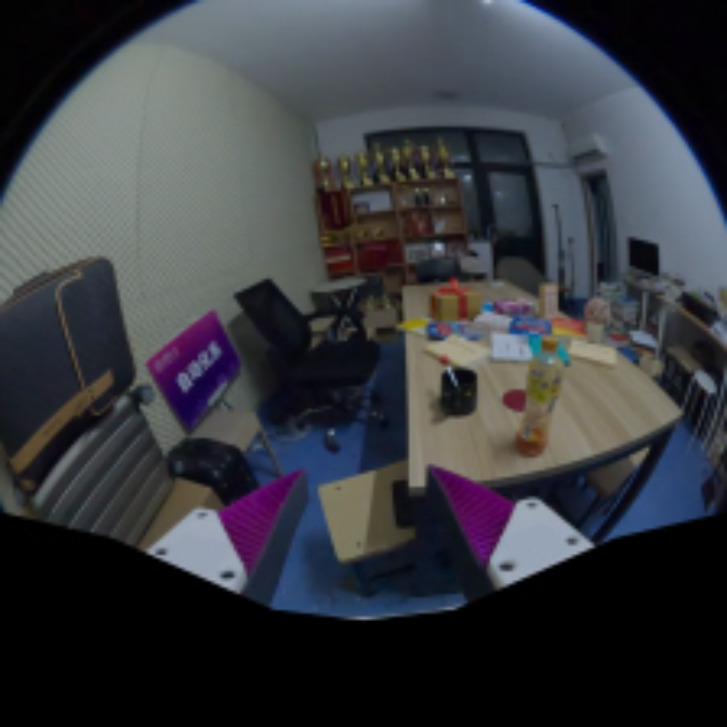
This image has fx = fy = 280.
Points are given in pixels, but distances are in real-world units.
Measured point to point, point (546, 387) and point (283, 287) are 8ft apart.
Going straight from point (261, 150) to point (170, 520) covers 9ft.
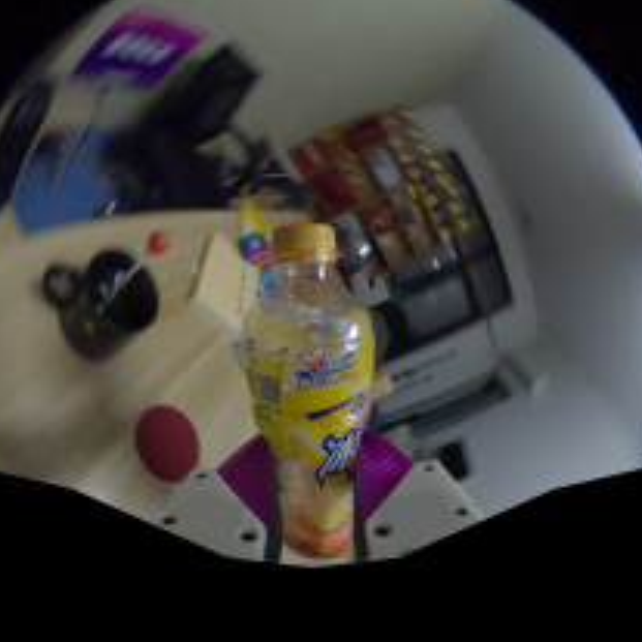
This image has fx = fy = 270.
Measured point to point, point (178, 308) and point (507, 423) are 12ft apart.
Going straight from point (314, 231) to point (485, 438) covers 11ft.
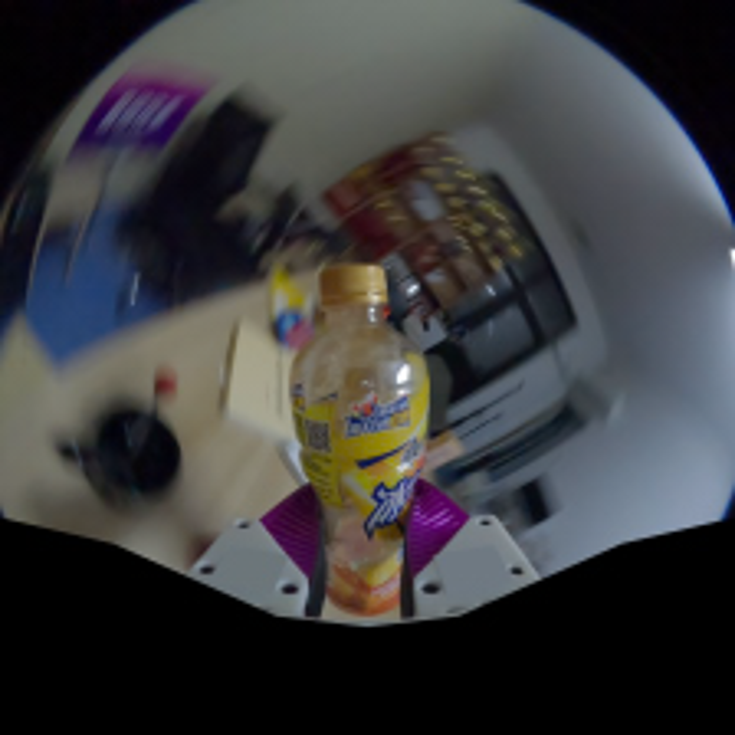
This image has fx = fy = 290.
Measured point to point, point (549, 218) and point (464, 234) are 4ft apart.
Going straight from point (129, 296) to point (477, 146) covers 12ft.
